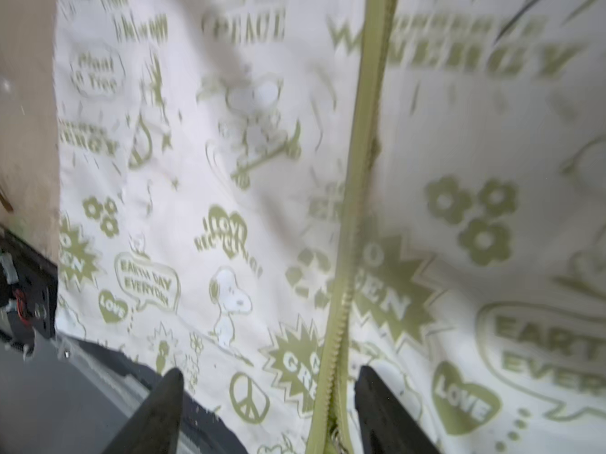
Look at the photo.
### the camera and the spot at pixel column 514, row 369 less than 27 cm apart?
Yes

### Which is further into the scene, the spot at pixel column 185, row 149 or the spot at pixel column 187, row 356?
The spot at pixel column 187, row 356

### What's the distance from my viewpoint to the spot at pixel column 477, row 344 (cm)?
14.0 cm

### From this vantage point, how far off is the spot at pixel column 275, row 109 (cm)?
15.1 cm

### Compare the depth of the spot at pixel column 528, row 311 and the spot at pixel column 309, row 414. Which is farther?
The spot at pixel column 309, row 414

### Please compute the straight-line distance between the spot at pixel column 309, row 414 and the spot at pixel column 514, row 369. Use cm.
10.0 cm

### What's the as-the-crow-flies distance from the spot at pixel column 275, row 109 to the spot at pixel column 187, row 356 (cm)?
17.3 cm

